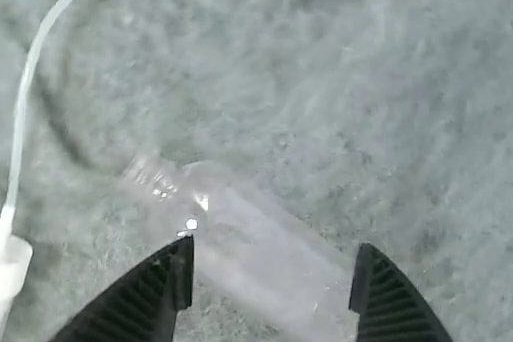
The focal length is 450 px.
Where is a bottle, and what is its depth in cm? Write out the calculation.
Position in the image: (257, 253)
Edge pixels: (218, 289), (278, 207)
Apparent size = √((278 - 218)² + (289 - 207)²) = 102 px
True size ≈ 4.7 cm
Depth = focal length × true size / apparent size = 450 × 4.7 / 102 = 20.7 cm
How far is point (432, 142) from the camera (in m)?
0.21
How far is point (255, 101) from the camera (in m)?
0.19
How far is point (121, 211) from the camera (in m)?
0.19
